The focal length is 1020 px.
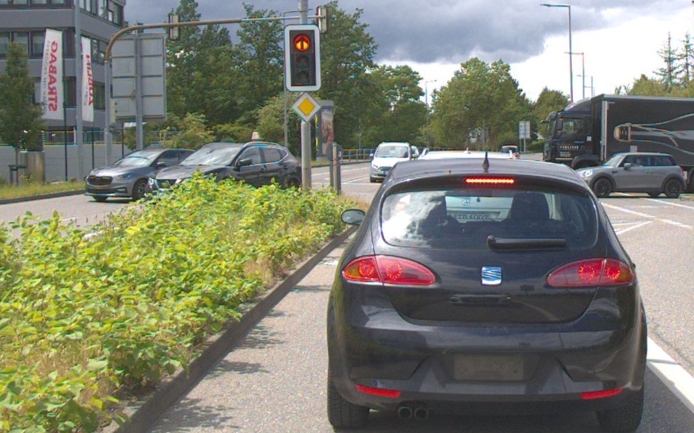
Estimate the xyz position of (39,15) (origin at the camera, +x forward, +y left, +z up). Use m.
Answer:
(74.25, 21.57, 13.55)

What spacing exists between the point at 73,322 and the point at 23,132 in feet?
144

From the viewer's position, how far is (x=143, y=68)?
43.3 meters

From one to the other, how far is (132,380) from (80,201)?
2454cm

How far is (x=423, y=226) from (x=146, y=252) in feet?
13.2

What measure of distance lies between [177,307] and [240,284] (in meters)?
1.62

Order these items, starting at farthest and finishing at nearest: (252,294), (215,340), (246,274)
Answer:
(246,274), (252,294), (215,340)

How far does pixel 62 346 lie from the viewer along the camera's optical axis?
20.2 feet

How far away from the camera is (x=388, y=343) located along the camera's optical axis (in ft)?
16.6

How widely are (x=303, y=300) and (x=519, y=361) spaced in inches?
213

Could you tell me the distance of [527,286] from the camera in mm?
5005

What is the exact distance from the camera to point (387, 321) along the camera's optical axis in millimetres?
5106

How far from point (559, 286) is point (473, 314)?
0.44 meters

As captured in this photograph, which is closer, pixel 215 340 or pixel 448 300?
pixel 448 300

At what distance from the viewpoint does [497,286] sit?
5.00 metres

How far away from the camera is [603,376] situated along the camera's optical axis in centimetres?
503

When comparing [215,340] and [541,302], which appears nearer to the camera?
[541,302]

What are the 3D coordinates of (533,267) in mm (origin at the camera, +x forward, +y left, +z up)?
(5065, -926, -242)

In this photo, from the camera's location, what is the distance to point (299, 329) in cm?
881

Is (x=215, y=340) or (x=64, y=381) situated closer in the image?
(x=64, y=381)

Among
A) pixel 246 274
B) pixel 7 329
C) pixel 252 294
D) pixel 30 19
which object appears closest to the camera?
pixel 7 329

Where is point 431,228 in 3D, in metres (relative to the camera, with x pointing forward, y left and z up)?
(5.82, -0.48, -0.06)

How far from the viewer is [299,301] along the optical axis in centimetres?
1034
